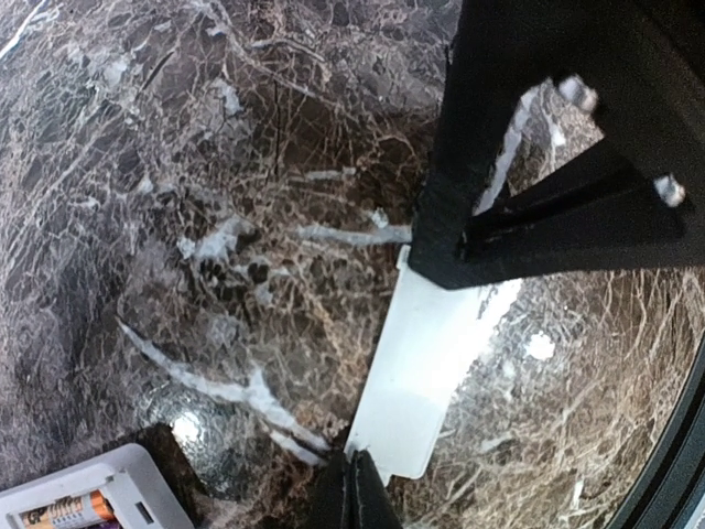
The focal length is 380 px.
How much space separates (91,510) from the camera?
0.07 m

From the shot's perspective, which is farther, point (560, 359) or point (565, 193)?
point (560, 359)

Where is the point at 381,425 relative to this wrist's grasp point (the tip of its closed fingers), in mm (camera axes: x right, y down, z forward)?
(8, -10, 4)

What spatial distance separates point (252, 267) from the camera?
0.10 m

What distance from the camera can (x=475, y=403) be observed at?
9.8 cm

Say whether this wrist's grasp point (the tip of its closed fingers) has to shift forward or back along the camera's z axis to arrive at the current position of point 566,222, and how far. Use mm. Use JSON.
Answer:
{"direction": "back", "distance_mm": 24}

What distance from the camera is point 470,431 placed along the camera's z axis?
0.320 ft

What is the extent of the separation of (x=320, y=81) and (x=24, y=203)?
0.11 m

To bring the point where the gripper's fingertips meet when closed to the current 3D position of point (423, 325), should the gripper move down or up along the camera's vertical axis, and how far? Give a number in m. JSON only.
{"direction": "up", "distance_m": 0.038}

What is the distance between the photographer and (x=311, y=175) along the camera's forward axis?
105 millimetres

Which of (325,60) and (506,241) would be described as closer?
(506,241)

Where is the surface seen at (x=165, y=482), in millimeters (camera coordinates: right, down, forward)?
(-54, 65, 93)

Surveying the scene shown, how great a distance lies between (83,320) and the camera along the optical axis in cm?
9.8

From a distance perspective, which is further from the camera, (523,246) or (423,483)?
(423,483)

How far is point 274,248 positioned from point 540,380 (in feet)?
0.29

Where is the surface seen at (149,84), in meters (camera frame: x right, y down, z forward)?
(-0.066, -0.062, 0.107)

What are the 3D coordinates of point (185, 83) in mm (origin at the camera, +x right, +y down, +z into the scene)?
(-52, -60, 108)

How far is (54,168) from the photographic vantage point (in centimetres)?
10.3

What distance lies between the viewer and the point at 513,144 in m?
0.11

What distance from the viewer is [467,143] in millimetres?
54

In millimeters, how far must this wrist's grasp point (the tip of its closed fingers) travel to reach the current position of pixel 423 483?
23

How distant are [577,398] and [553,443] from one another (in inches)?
0.64

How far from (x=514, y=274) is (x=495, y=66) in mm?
51

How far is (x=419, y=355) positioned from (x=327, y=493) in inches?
1.75

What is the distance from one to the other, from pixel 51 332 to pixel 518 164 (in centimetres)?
16.0
